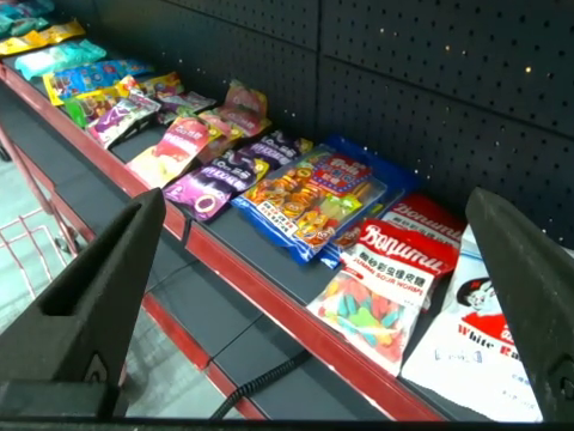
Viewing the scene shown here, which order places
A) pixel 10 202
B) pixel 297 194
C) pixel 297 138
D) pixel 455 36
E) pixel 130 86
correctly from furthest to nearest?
pixel 10 202 → pixel 130 86 → pixel 297 138 → pixel 297 194 → pixel 455 36

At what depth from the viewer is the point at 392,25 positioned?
0.532 m

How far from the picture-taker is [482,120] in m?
0.516

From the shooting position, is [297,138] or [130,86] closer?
[297,138]

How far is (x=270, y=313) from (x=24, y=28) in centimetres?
124.2

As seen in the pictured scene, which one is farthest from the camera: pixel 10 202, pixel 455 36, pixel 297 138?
pixel 10 202

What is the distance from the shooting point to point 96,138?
2.518 feet

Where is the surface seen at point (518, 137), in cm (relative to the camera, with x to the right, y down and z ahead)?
(29.0, -9.8, 49.7)

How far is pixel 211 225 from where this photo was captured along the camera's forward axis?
0.592 metres

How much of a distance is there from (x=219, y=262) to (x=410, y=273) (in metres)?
0.263

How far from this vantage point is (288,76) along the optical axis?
0.719m

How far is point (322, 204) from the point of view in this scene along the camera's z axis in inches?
22.39

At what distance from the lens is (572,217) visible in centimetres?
50.7

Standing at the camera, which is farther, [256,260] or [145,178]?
[145,178]

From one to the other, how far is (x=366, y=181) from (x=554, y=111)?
247 millimetres

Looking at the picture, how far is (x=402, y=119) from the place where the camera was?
1.966 feet

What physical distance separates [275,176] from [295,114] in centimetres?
19.5

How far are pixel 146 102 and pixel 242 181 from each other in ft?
1.072

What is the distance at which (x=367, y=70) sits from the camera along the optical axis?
59.7 centimetres

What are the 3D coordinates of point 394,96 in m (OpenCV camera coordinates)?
(0.159, -0.177, 0.589)

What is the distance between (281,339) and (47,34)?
3.663ft

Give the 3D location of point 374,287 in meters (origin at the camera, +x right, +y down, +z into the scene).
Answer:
(0.104, 0.086, 0.470)

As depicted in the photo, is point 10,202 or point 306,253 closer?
point 306,253
